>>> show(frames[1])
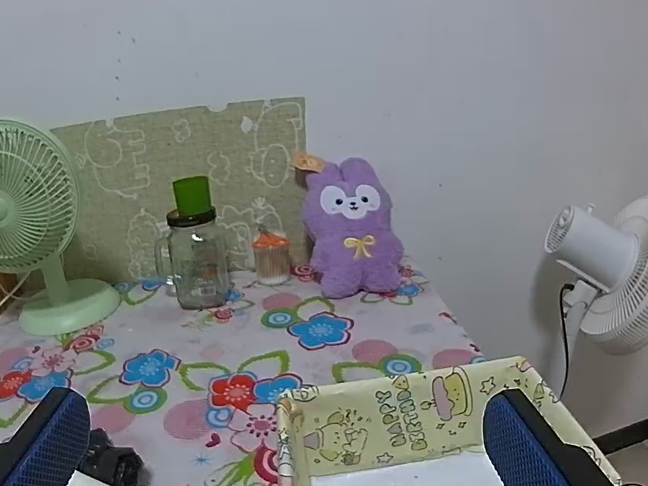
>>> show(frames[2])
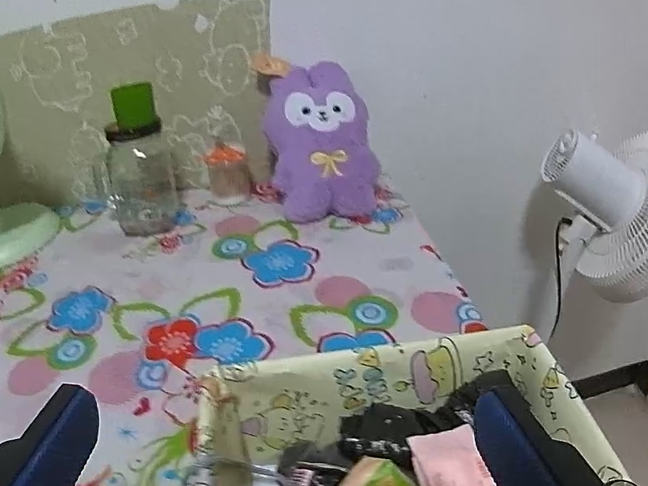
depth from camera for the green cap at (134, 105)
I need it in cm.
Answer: 53.0 cm
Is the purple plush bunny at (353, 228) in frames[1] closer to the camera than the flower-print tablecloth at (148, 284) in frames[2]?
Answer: no
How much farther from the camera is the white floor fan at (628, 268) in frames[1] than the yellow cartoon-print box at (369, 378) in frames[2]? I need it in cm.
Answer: 39.7 cm
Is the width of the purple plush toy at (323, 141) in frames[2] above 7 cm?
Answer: yes
